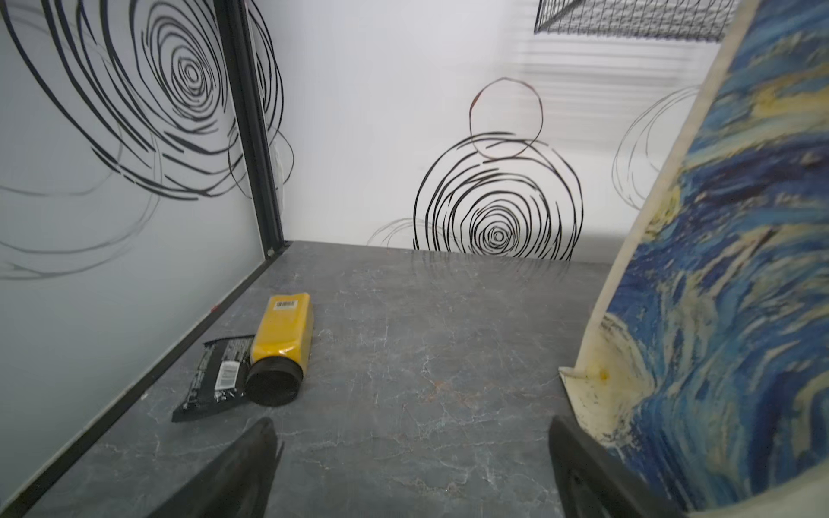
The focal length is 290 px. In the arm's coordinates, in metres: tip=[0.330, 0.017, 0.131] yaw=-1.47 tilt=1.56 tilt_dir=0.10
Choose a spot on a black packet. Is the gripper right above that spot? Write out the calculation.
Black packet: pixel (217, 385)
Where the gripper would land: below the picture
Gap right in the picture ≈ -0.155 m
Gap up in the picture ≈ 0.110 m
Picture right, in the arm's axes = (cos(yaw), sin(yaw)) = (cos(-1.47), sin(-1.47)) = (0.101, -0.995)
Picture up, in the arm's axes = (-sin(yaw), cos(yaw)) = (0.995, 0.101)
Move = gap right × picture right + gap up × picture up = -0.155 × (0.101, -0.995) + 0.110 × (0.995, 0.101) = (0.094, 0.165) m
Target = tip + move = (0.330, 0.017) + (0.094, 0.165) = (0.424, 0.182) m
Length of the move = √(0.094² + 0.165²) = 0.190 m
Lined up (within 0.02 m)? 0.190 ≥ 0.02, so no
